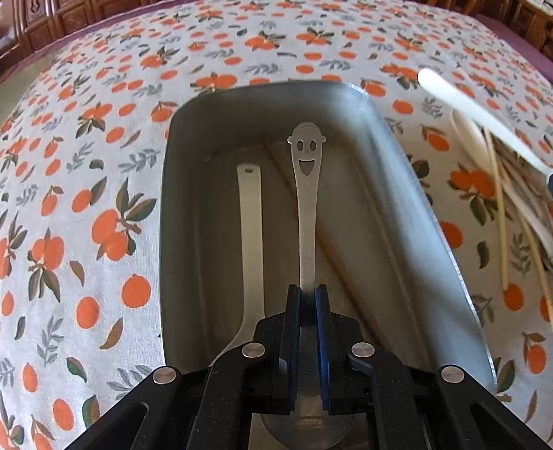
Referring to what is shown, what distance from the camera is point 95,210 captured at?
0.624ft

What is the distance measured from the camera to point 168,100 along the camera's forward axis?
0.826 ft

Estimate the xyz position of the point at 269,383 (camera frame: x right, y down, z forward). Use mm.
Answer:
(-3, 44, 71)

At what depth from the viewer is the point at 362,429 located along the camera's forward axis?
116 millimetres

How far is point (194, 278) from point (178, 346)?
0.054m

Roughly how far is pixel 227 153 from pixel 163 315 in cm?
13.6

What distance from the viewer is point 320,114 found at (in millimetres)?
189

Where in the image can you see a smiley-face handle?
(306, 203)

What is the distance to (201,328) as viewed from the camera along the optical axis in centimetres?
14.3

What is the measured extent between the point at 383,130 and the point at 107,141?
235 millimetres

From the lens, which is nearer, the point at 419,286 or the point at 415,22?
the point at 419,286

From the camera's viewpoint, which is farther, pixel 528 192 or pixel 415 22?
pixel 415 22

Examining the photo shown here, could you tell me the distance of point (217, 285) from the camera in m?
0.160

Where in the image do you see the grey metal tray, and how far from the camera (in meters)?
(407, 203), 0.138 meters

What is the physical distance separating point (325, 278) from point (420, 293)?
5.4 cm

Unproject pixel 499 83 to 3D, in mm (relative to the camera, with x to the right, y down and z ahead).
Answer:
(317, -209, 286)

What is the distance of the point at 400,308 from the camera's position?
148 millimetres

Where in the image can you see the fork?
(486, 118)

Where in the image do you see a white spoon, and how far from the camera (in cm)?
(249,241), 14.7 cm

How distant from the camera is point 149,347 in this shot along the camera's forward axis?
0.468 ft

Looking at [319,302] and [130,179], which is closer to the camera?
[319,302]
